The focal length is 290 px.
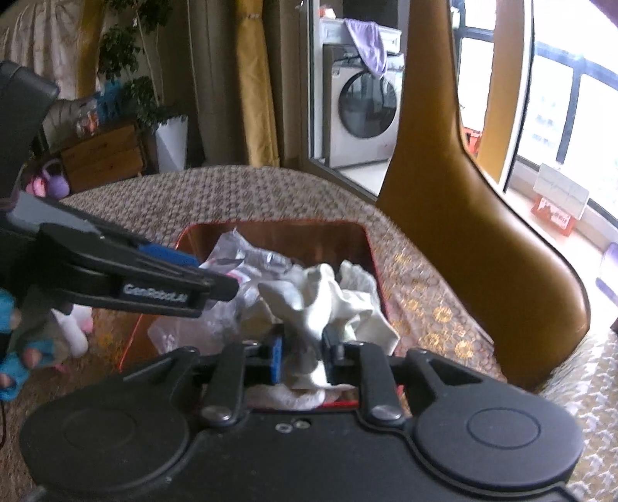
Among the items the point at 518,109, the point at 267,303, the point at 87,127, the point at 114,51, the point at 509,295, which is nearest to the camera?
the point at 267,303

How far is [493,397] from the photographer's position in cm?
6.0

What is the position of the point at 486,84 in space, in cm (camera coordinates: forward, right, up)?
(163.4, 147.5, 144.7)

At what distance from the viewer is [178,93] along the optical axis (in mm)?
1437

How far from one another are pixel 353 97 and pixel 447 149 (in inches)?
48.37

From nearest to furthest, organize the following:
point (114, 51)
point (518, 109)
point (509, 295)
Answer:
1. point (509, 295)
2. point (518, 109)
3. point (114, 51)

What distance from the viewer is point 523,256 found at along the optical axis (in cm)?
41.2

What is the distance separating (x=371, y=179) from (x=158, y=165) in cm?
134.6

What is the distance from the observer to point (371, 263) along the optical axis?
232mm

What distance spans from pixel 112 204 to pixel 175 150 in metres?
1.304

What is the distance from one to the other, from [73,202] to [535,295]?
971 mm

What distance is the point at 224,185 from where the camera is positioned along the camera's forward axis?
0.479 meters

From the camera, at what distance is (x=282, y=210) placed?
1.333 feet

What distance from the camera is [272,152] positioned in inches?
61.51

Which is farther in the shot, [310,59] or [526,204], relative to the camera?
[526,204]

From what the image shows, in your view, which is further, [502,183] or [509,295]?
[502,183]

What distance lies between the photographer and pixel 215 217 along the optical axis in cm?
39.6

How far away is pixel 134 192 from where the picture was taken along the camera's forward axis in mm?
486

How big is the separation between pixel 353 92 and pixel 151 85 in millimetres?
1241

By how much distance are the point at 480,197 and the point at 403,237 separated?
0.940ft

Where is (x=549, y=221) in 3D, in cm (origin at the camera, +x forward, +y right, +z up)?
(135.0, 160.3, 27.3)

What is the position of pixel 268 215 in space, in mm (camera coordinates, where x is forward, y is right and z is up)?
(397, -50, 67)
